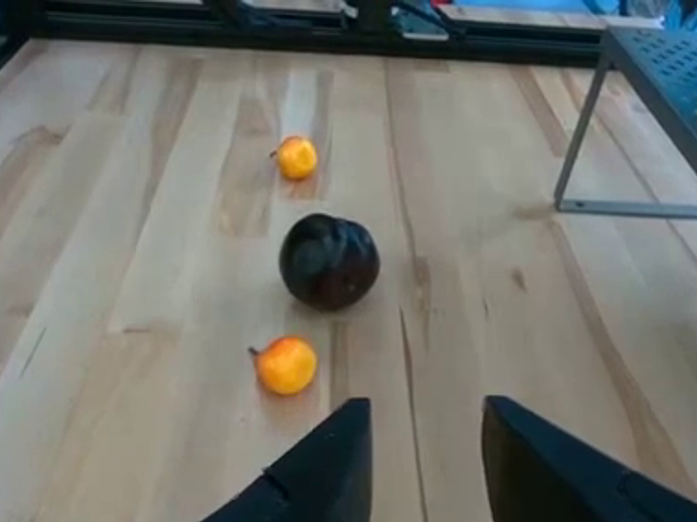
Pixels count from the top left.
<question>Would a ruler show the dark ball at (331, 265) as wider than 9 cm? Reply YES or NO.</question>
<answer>NO</answer>
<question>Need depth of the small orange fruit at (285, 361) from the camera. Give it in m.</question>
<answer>0.32 m</answer>
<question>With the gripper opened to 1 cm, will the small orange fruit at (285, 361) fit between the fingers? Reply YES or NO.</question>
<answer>NO</answer>
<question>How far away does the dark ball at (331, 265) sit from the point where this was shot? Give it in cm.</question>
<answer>34 cm</answer>
